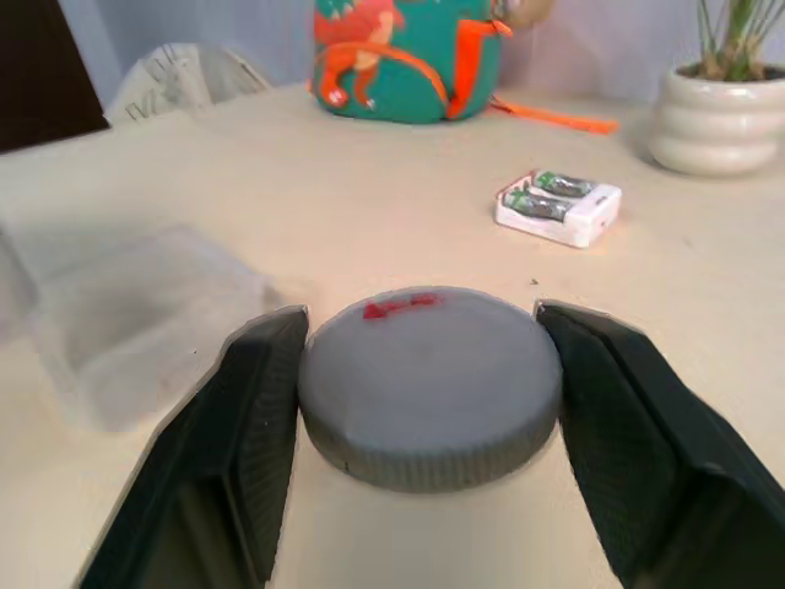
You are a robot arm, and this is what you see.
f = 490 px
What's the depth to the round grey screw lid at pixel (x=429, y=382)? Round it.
About 8 centimeters
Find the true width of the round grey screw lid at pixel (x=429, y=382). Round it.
About 4 centimeters
